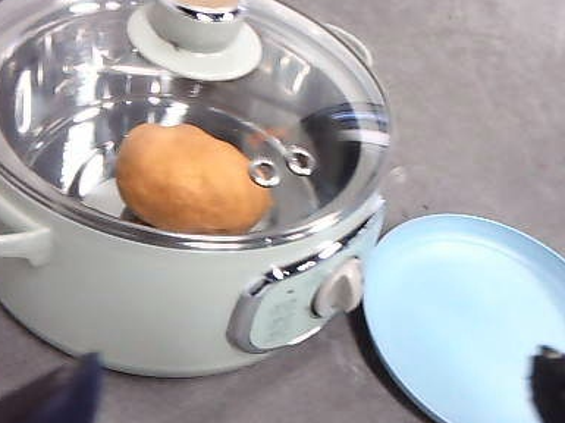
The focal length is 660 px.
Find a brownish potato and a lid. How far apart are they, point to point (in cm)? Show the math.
Brownish potato: pixel (182, 179), depth ≈ 37.8 cm
Lid: pixel (84, 55), depth ≈ 40.0 cm
Offset across the image ≈ 9.9 cm
Depth offset = 40.0 - 37.8 = 2.2 cm
Distance = sqrt(offset across the image^2 + depth offset^2) = sqrt(9.9^2 + 2.2^2) = 10.1 cm
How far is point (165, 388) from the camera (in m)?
0.40
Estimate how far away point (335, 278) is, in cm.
35.7
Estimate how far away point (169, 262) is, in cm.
30.6
